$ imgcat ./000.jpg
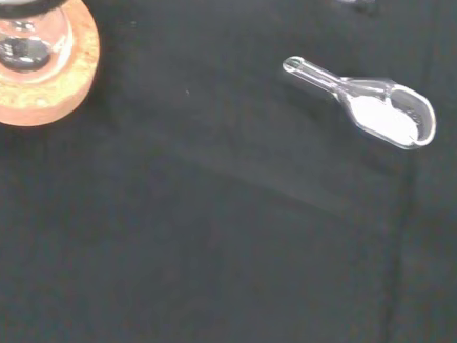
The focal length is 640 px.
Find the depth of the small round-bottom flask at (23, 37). 12.7 inches
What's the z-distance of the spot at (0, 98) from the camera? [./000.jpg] 12.9 inches
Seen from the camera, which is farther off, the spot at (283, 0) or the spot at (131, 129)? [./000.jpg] the spot at (283, 0)
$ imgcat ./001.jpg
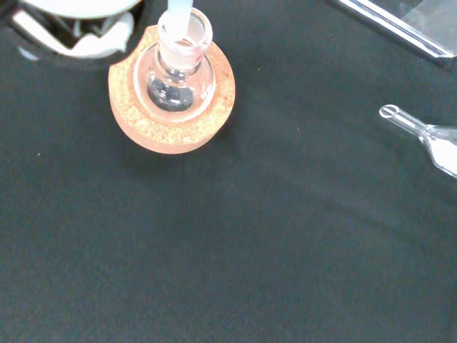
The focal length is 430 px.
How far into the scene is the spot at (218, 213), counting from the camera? 11.6 inches
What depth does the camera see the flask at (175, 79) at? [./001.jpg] 10.0 inches
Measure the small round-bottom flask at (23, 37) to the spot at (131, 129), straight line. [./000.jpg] 3.2 inches
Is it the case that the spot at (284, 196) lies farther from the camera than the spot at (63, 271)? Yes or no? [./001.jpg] yes
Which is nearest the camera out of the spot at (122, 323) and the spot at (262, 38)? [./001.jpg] the spot at (122, 323)
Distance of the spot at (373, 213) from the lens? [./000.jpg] 16.2 inches
